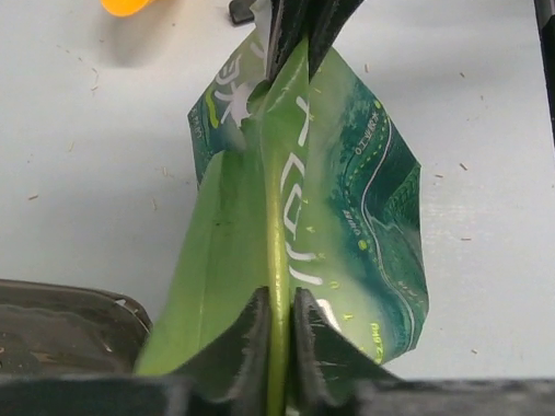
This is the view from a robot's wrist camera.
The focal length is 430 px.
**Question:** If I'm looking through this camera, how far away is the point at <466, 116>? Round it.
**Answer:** It's 14 inches away.

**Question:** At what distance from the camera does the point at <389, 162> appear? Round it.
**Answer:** Roughly 9 inches.

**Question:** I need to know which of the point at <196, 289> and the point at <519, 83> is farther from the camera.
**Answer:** The point at <519, 83> is deeper.

